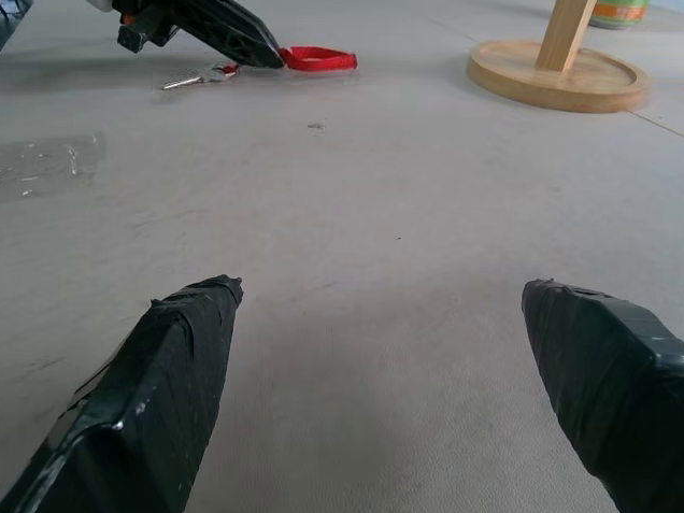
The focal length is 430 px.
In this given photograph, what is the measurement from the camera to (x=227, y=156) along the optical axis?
21.3 cm

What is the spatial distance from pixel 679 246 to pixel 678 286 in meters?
0.027

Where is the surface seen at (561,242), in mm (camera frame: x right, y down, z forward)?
(91, -6, 176)

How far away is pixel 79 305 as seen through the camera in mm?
138

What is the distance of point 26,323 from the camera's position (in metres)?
0.132

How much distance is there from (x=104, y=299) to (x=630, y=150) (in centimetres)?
27.3

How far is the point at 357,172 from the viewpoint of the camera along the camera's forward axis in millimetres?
208

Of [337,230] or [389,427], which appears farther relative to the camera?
[337,230]

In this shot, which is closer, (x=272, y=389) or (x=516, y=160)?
(x=272, y=389)

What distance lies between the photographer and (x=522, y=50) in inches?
13.31

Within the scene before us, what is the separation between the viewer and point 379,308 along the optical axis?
145 mm

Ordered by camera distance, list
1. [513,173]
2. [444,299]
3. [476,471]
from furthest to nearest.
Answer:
[513,173]
[444,299]
[476,471]

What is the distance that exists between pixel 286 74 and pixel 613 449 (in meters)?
0.288

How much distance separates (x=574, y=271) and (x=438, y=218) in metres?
0.057

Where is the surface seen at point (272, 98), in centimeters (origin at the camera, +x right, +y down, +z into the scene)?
(-4.3, -9.9, 26.4)

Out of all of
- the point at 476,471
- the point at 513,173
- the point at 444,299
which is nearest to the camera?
the point at 476,471

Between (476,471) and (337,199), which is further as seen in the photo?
(337,199)

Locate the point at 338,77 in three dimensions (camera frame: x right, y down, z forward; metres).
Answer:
(-0.003, -0.125, 0.298)

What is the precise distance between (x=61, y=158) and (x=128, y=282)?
0.101 meters

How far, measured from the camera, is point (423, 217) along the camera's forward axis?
184 mm

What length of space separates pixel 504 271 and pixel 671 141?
0.175 metres

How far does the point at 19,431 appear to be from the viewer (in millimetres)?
106

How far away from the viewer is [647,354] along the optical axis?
6.3cm
